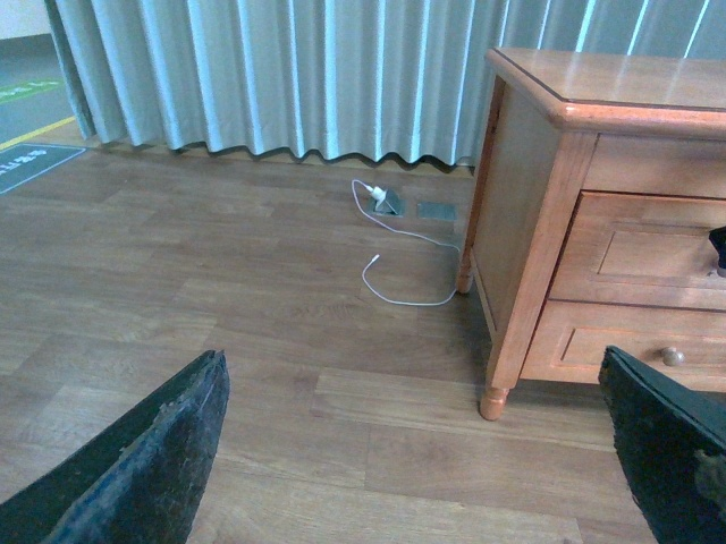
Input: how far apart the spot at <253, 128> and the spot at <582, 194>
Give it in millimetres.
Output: 1363
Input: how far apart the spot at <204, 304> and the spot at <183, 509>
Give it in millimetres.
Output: 952
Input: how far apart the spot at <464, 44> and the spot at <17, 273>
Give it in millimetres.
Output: 1376
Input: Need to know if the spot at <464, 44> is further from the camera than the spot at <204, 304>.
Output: yes
